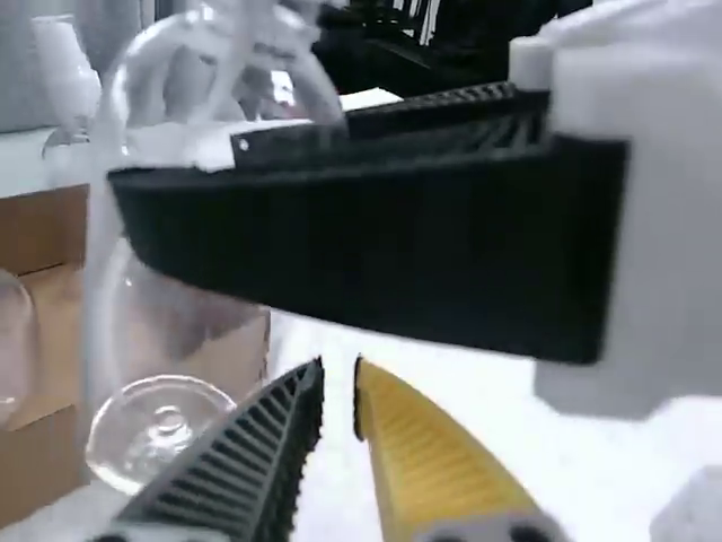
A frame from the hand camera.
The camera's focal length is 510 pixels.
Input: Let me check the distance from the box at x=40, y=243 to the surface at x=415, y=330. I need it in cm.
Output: About 30.0 cm
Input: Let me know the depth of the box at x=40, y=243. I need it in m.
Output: About 0.293 m
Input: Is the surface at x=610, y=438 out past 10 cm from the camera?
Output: Yes
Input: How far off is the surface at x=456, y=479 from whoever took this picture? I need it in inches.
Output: About 3.5 in
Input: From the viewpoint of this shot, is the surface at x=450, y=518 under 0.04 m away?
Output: No
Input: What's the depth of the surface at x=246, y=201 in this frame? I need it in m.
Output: About 0.063 m
